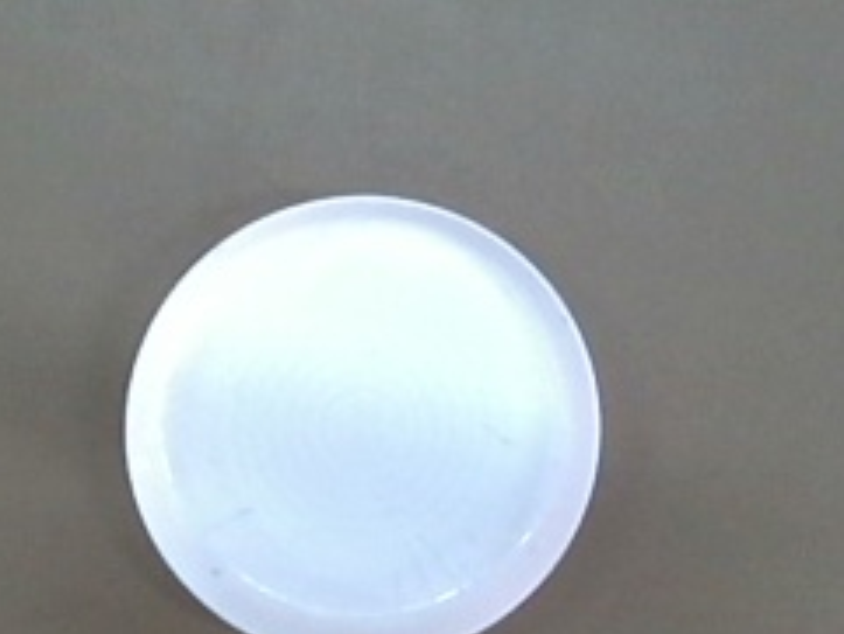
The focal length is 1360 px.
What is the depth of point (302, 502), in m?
0.55
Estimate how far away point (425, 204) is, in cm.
52.1
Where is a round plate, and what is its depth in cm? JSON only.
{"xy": [365, 425], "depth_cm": 54.3}
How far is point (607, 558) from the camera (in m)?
0.56
